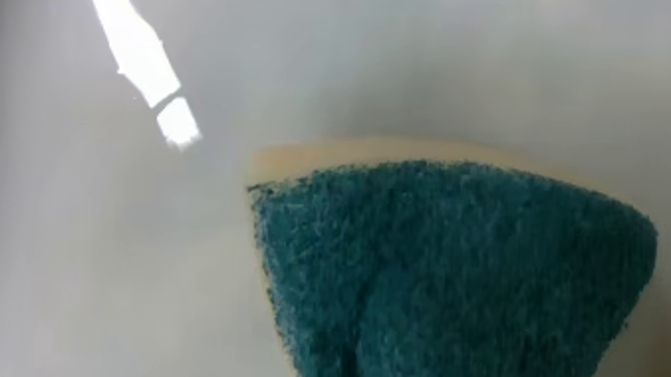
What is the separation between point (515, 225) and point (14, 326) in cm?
9.3

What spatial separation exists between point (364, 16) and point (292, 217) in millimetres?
42

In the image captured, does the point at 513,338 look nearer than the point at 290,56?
Yes

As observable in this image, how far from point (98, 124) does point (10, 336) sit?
0.04 metres

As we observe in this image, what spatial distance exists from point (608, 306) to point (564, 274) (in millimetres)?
11

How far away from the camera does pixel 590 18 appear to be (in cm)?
11.6

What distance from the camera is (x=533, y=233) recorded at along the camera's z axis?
9.7 centimetres

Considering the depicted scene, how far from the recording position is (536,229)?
0.318 ft

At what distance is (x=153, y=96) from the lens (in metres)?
0.12

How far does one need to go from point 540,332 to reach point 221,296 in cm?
6.0

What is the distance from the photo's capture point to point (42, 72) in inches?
4.92

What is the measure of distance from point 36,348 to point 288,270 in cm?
5.7

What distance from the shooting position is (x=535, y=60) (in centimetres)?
11.7

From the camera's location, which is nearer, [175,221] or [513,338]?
[513,338]

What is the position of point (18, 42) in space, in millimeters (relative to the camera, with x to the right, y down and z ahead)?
(-54, -25, 125)

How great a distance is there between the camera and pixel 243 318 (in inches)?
4.89

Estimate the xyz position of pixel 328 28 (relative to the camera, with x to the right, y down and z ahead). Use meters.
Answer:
(-0.001, -0.028, 0.120)

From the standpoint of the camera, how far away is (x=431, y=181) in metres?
0.10

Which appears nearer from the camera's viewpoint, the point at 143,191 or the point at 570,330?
the point at 570,330

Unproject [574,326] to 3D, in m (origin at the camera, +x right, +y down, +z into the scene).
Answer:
(0.038, 0.022, 0.098)

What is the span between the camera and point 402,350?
0.10m
